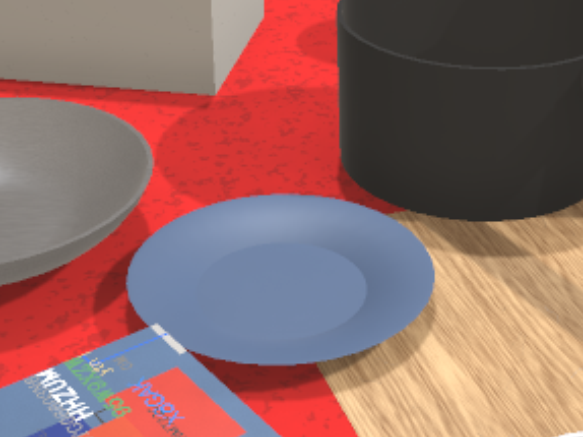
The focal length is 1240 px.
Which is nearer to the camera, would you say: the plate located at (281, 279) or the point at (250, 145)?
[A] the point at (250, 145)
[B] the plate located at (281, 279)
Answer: [B] the plate located at (281, 279)
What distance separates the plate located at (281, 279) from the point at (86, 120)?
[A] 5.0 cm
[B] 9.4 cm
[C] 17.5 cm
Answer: [C] 17.5 cm
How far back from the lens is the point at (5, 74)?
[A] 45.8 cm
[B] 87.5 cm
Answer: [B] 87.5 cm
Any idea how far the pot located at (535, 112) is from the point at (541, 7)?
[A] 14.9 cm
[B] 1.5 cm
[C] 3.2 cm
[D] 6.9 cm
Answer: [A] 14.9 cm
